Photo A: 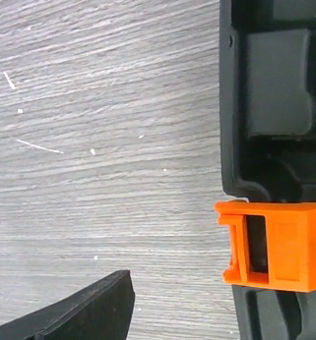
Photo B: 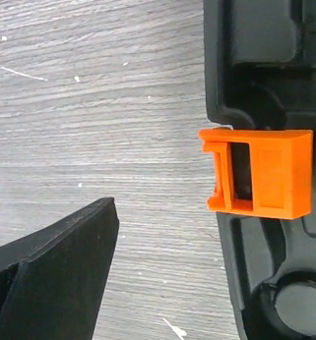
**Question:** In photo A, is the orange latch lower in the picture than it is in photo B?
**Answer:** yes

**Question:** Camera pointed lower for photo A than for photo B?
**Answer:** no

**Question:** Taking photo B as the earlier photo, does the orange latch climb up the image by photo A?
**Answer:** no

